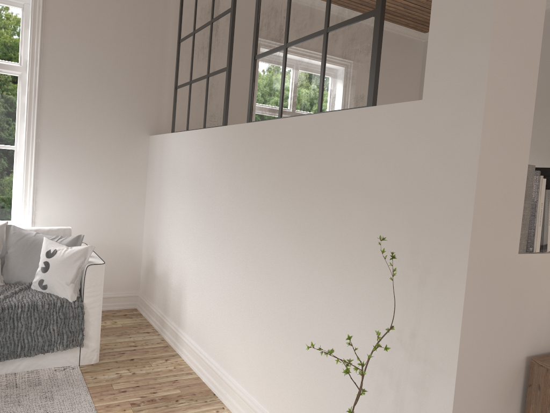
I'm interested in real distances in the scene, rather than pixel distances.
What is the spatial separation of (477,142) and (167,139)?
283cm

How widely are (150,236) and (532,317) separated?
316 centimetres

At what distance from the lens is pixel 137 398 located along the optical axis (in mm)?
2591

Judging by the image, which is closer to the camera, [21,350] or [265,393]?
[265,393]

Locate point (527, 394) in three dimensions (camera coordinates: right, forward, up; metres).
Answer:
(0.82, 1.54, -0.61)

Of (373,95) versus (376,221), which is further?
(373,95)

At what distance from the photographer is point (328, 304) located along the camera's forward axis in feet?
6.15

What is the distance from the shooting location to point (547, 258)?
5.02 feet

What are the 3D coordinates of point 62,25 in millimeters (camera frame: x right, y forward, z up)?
(-1680, 3757, 1425)

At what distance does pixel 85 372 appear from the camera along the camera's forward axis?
2.85 meters

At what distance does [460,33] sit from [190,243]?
226cm

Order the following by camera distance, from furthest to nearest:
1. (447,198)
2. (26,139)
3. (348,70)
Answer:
(26,139) > (348,70) > (447,198)

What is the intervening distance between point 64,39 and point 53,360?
2.44m

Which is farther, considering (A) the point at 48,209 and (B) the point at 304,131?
(A) the point at 48,209

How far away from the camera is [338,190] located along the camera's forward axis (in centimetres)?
185

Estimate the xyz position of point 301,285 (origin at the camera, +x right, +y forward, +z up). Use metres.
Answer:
(0.11, 2.05, -0.34)

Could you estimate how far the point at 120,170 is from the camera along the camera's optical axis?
408cm

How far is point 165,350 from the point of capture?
330cm

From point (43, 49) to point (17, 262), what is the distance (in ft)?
5.62

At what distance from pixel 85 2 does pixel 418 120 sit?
3.34 metres

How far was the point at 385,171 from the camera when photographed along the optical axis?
64.2 inches

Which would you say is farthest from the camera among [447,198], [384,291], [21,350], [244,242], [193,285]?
[193,285]

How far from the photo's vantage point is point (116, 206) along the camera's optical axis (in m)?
4.09
